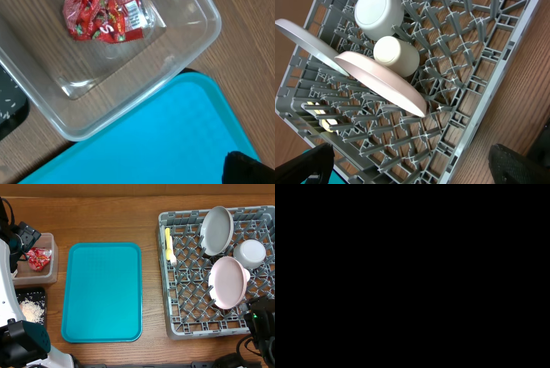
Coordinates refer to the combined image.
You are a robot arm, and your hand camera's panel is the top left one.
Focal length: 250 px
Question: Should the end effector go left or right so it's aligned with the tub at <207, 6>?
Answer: right

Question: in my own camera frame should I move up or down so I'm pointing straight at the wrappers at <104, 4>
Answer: up

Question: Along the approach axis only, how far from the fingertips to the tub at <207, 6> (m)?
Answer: 0.165

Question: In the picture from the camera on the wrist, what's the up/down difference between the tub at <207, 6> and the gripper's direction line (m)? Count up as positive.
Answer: +0.025

